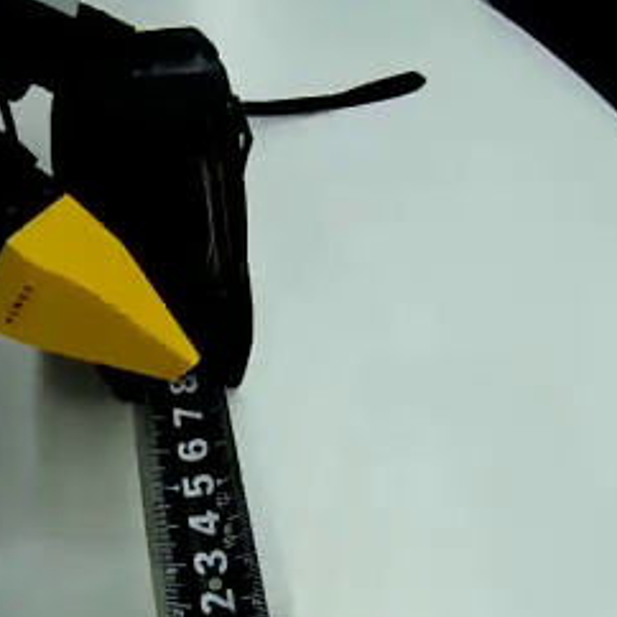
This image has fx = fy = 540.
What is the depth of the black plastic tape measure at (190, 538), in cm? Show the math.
True size ≈ 2.5 cm
Opposite edges: (153, 546), (251, 527)
Apparent size = √((251 - 153)² + (546 - 527)²) = 100 px
Depth = focal length · true size / apparent size = 540 · 2.5 / 100 = 13.5 cm
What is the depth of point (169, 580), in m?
0.118
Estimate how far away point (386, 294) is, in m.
0.182
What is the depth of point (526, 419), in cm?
15.8
